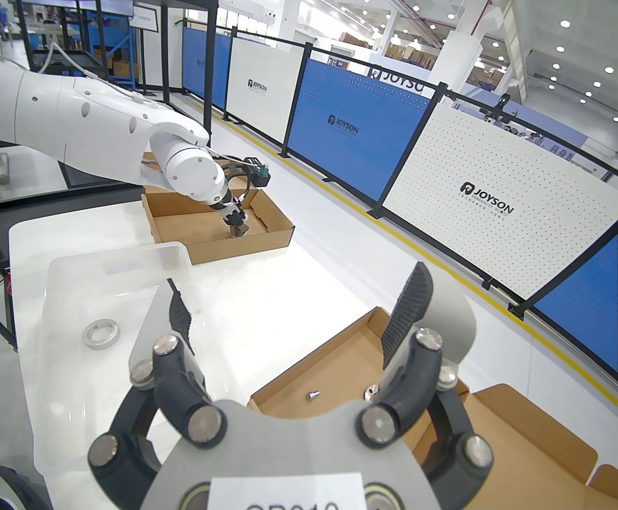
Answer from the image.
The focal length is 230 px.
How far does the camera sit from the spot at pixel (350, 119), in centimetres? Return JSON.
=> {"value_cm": 191.1}
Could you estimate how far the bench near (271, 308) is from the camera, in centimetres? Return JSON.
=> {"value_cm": 46.1}
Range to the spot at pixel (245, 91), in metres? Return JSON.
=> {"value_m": 2.512}
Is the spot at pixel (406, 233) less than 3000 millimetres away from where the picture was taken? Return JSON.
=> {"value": true}
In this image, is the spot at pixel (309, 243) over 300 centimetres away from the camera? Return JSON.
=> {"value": false}
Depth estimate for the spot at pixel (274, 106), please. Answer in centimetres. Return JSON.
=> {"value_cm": 232.1}
